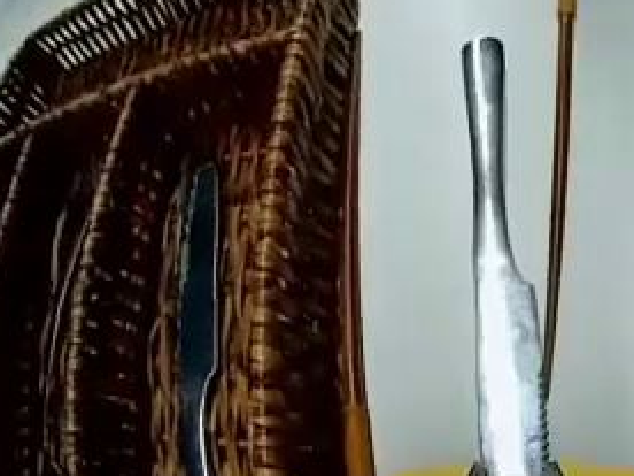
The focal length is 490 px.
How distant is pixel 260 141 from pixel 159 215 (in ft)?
0.18

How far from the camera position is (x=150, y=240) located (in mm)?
206

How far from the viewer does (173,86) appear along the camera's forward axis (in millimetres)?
199

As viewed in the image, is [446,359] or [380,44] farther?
[380,44]

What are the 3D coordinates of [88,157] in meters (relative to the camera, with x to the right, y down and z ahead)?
(-0.129, -0.042, 0.243)

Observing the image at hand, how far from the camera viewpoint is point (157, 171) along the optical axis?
21.4cm

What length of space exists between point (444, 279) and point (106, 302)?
0.13 metres

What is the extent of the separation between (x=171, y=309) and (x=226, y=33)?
15.3 centimetres

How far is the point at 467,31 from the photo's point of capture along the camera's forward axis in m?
0.20

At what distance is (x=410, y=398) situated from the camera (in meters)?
0.15

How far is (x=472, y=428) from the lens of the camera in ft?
0.46

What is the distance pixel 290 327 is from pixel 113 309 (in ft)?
0.29

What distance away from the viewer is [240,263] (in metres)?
0.19

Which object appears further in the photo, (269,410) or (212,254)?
(212,254)

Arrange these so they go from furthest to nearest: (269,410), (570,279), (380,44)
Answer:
(380,44)
(570,279)
(269,410)

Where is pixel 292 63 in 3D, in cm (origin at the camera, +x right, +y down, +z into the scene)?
(-1.1, -5.9, 16.1)

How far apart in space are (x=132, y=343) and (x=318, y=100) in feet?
0.39

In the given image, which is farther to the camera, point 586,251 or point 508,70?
point 508,70

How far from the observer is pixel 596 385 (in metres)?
0.13

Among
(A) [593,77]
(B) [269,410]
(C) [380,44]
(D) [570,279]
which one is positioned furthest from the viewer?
(C) [380,44]

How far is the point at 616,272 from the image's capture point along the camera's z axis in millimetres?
140

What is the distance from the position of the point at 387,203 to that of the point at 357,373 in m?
0.06

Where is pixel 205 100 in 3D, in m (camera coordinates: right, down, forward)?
(-0.053, -0.059, 0.206)
